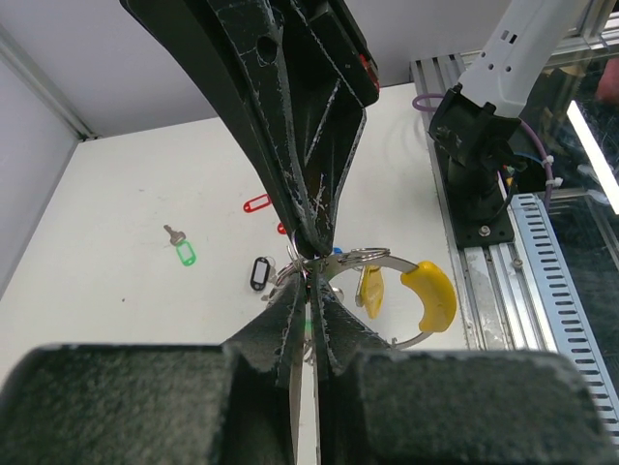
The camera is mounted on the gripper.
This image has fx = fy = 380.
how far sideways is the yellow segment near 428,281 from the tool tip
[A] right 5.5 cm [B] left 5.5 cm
A
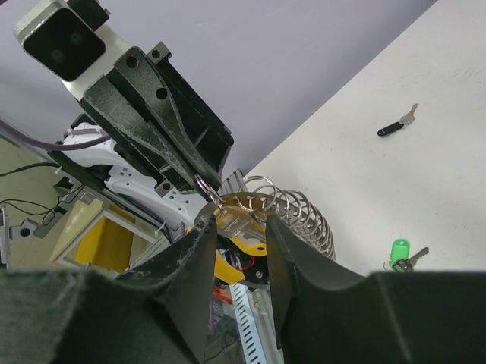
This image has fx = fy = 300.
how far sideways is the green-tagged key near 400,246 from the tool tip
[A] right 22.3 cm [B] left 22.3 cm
A
